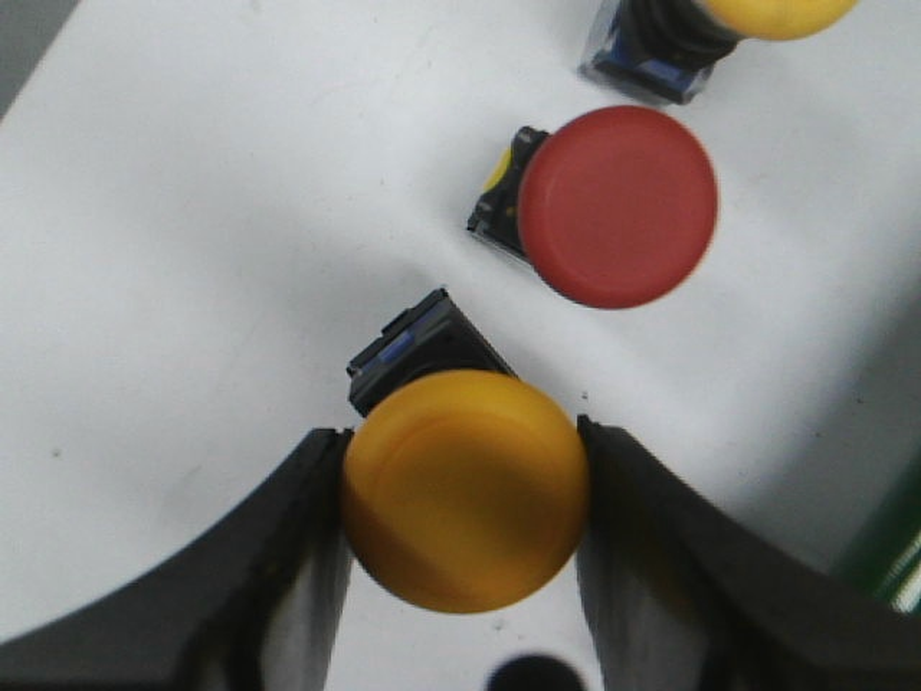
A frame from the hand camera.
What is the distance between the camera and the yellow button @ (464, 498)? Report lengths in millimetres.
It's 109mm away.
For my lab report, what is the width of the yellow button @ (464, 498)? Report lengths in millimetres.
About 39mm across.
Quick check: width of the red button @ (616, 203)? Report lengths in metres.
The red button @ (616, 203): about 0.038m.
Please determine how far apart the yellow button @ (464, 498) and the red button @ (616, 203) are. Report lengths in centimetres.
It comes to 6.0cm.
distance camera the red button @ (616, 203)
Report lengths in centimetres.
The camera is 13.0cm from the red button @ (616, 203).
